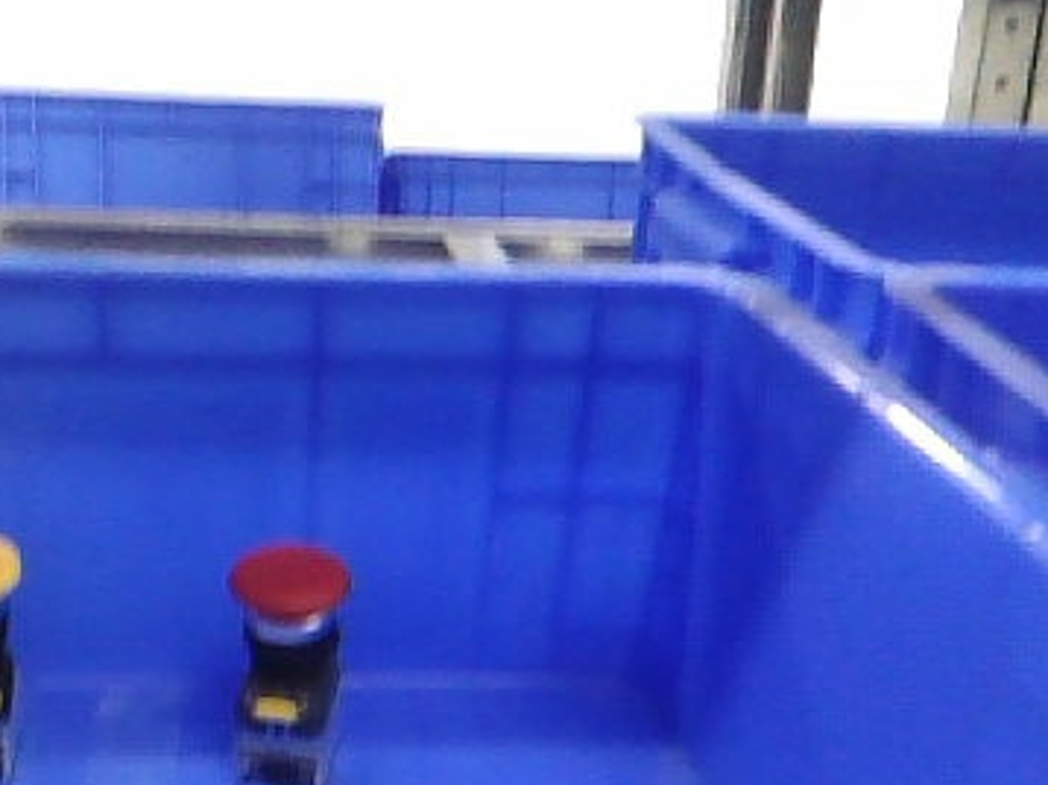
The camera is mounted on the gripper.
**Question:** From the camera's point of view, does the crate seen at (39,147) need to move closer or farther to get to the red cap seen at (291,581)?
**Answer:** Closer.

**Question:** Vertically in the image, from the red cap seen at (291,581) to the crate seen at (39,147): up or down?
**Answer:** Up.

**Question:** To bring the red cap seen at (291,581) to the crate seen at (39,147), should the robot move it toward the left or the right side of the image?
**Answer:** Left.

